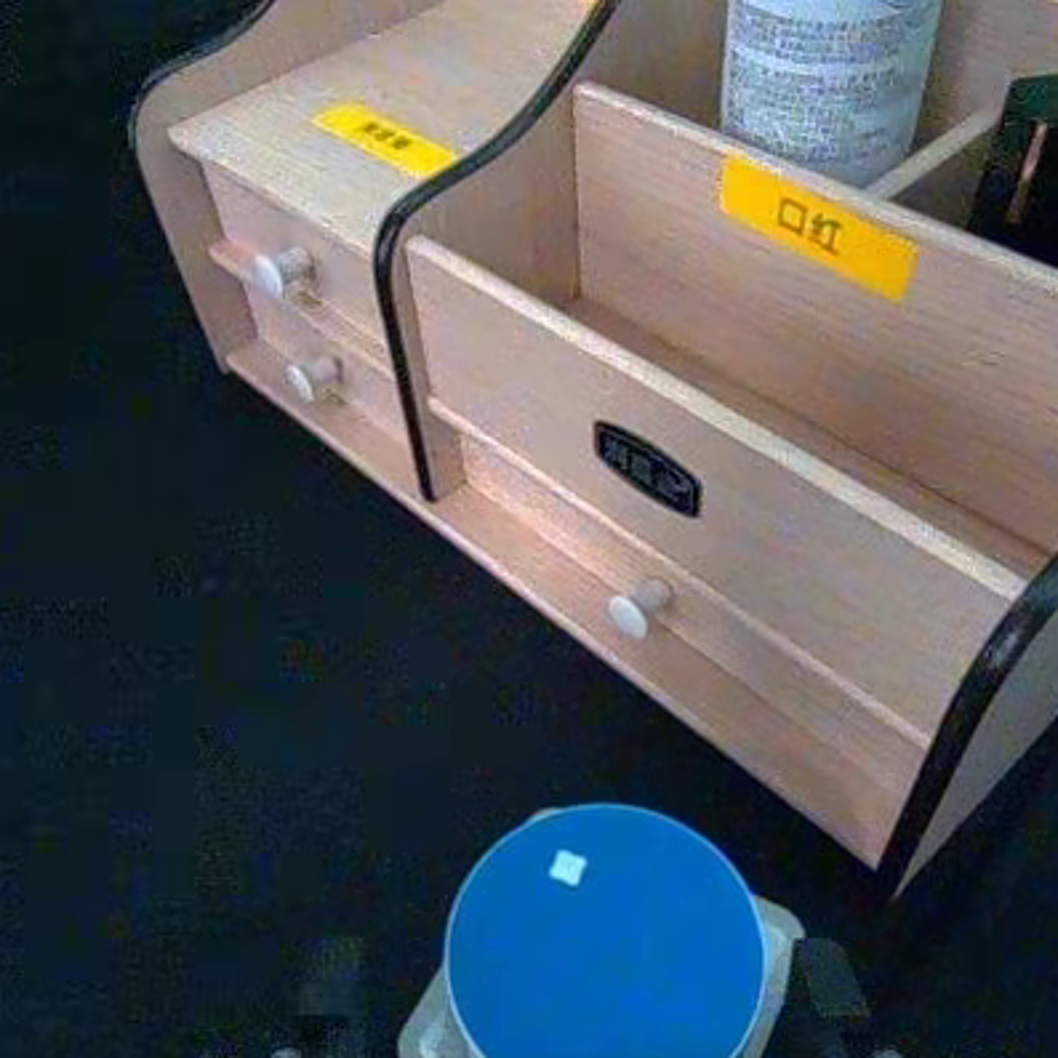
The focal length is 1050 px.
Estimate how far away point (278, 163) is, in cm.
28.4
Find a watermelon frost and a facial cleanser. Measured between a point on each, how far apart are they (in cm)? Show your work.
Watermelon frost: at (603, 963), depth ≈ 16.5 cm
Facial cleanser: at (832, 65), depth ≈ 21.5 cm
Gap in the image plane ≈ 17.7 cm
Depth gap = 21.5 − 16.5 = 5.0 cm
Distance = √(gap in the image plane² + depth gap²) = √(17.7² + 5.0²) = 18.4 cm
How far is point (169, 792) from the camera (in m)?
0.264
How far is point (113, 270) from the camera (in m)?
0.411
